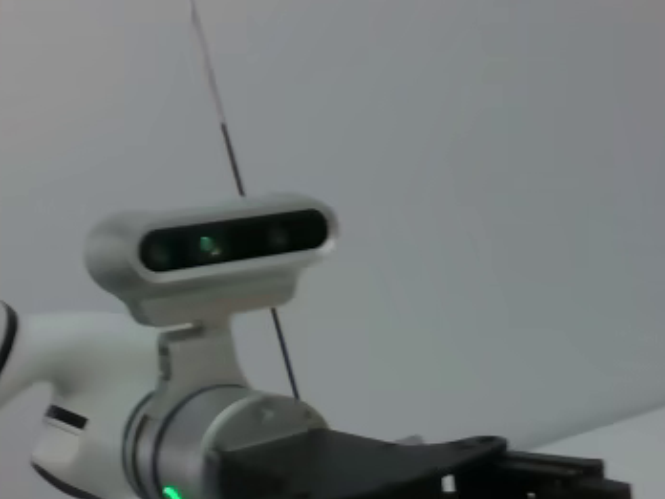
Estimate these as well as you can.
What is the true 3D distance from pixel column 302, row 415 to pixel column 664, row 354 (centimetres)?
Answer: around 56.1cm
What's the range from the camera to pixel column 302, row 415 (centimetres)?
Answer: around 44.2cm
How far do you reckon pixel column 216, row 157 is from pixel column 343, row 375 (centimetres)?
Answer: around 19.1cm
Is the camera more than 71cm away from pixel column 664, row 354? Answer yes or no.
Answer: yes
